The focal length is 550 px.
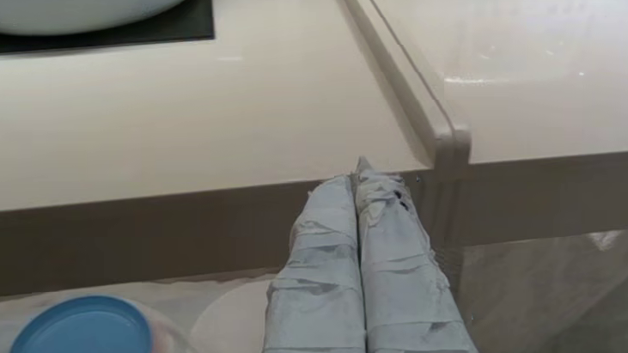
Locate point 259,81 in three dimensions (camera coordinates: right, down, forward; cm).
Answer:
(-5.4, -9.2, 55.0)

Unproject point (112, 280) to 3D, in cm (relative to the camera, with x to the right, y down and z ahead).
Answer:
(-16.9, 8.8, 45.6)

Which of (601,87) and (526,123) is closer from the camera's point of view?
(526,123)

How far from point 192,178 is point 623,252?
58.0cm

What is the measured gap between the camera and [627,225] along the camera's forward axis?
0.521m

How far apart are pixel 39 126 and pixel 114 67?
11.8 centimetres

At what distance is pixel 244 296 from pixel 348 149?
1.537 ft

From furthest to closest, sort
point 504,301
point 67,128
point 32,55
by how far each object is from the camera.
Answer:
point 504,301, point 32,55, point 67,128

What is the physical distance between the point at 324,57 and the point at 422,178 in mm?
214

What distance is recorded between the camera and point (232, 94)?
0.528 m

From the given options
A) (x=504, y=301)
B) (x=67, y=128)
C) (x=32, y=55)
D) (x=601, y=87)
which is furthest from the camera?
(x=504, y=301)

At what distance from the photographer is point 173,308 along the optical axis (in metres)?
0.838

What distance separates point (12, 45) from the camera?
61.2 centimetres

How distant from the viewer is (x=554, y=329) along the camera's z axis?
781 millimetres

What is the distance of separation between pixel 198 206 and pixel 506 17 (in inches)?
18.32

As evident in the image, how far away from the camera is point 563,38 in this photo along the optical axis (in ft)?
2.083

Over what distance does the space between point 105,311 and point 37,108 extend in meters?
0.406

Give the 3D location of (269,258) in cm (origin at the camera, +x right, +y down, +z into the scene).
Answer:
(-3.8, 7.1, 46.9)

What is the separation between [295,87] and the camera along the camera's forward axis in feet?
1.773

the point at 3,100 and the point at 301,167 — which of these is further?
the point at 3,100

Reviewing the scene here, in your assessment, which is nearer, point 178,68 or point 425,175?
point 425,175

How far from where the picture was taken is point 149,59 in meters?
0.587

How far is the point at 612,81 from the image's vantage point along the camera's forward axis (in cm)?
55.3
